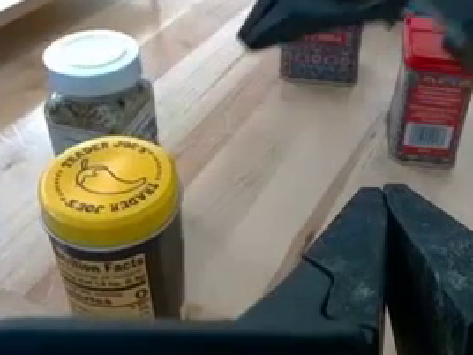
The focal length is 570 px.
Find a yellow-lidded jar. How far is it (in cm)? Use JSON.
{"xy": [110, 191], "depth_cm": 20.3}
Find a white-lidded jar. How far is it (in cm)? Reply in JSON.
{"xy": [101, 92], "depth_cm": 27.0}
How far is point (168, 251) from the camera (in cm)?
21.9
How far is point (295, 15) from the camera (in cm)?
29.0
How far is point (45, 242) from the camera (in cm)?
31.6
